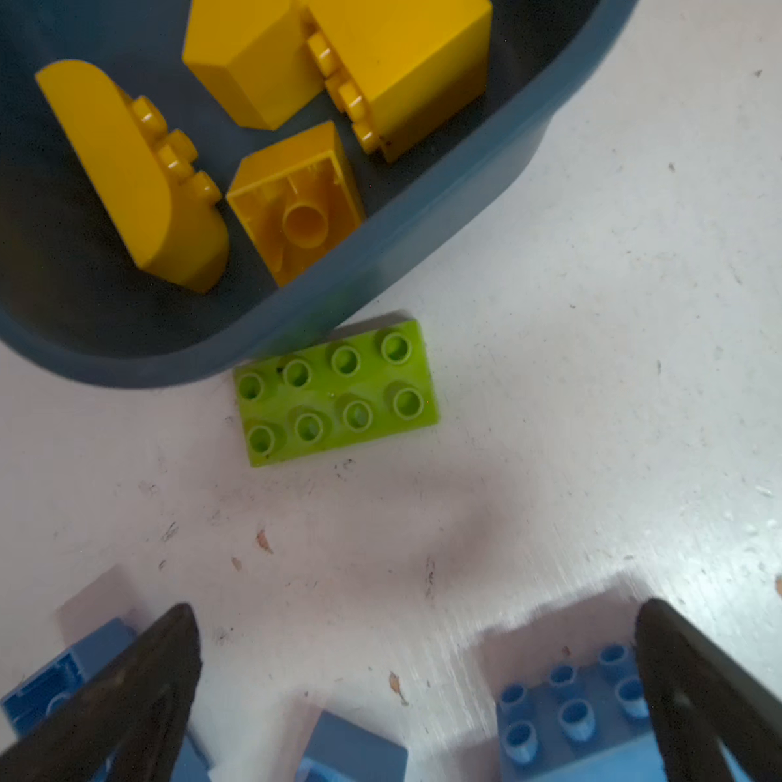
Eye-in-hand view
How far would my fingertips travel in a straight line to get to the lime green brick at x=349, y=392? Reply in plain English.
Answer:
Straight-line range from the fingertips to the lime green brick at x=349, y=392: 6.8 cm.
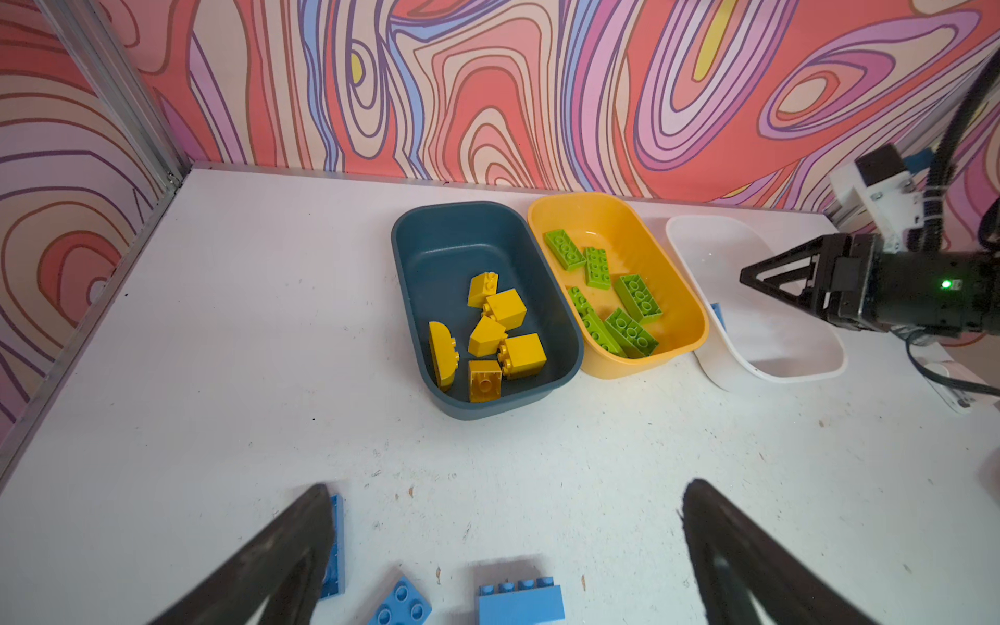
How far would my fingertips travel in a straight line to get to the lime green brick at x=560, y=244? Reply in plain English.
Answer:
Straight-line range from the fingertips to the lime green brick at x=560, y=244: 44.0 cm.
